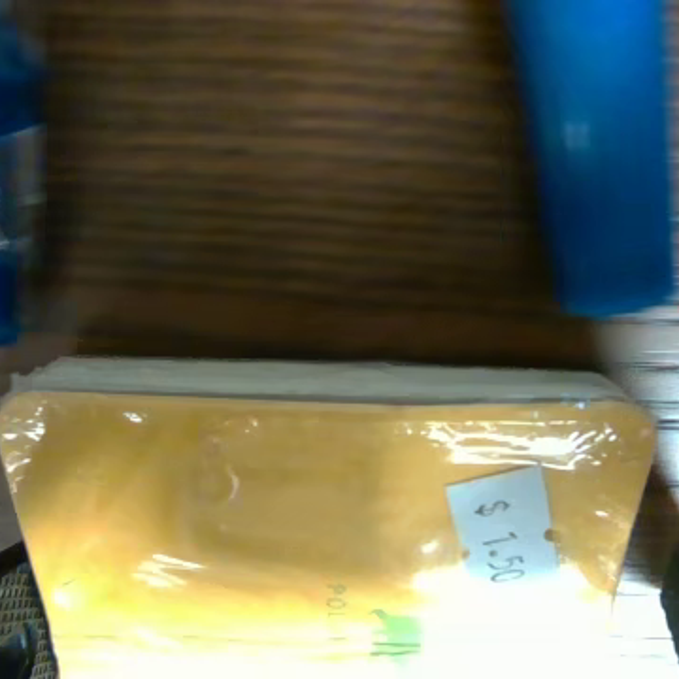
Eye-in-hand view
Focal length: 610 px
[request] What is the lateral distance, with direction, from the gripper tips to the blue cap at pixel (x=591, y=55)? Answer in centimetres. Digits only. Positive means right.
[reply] 2.2
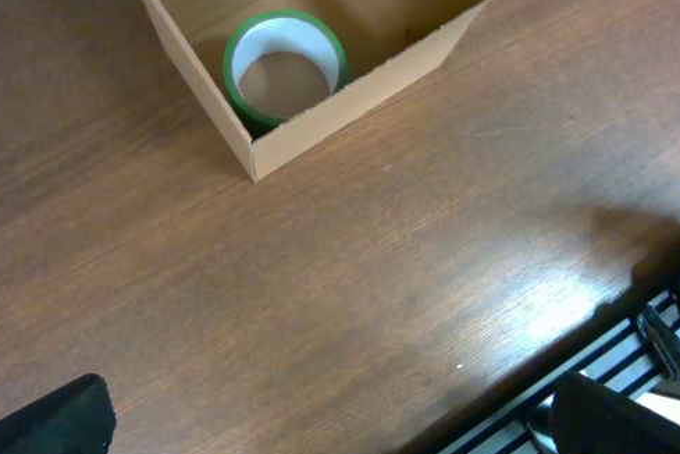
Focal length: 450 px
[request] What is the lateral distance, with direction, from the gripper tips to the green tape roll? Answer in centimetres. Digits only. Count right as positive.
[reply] -3.8
